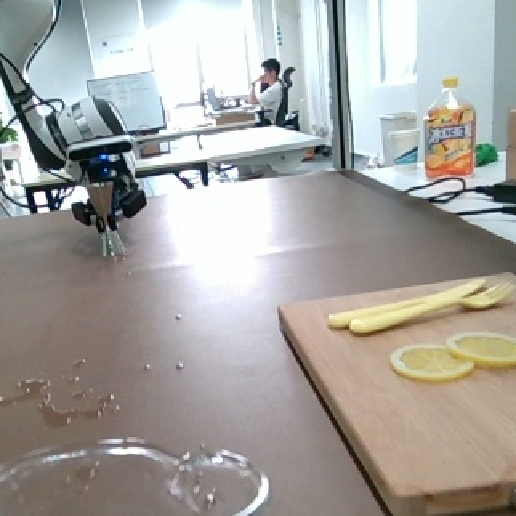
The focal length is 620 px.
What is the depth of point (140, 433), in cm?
45.6
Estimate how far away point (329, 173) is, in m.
1.592
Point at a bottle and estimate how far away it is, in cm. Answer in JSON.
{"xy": [449, 124], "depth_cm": 126.1}
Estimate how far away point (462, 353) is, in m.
0.448
